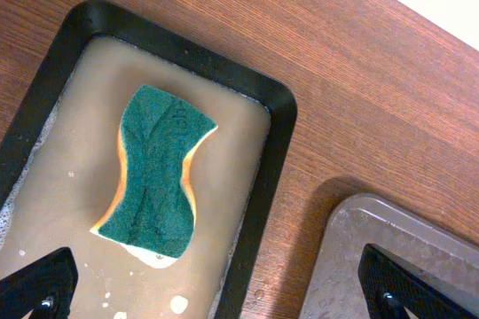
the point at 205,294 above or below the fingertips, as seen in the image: below
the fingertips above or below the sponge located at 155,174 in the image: below
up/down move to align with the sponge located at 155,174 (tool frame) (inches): down by 1.2
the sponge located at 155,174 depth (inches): 8.3
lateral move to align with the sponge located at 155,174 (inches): left by 1.8
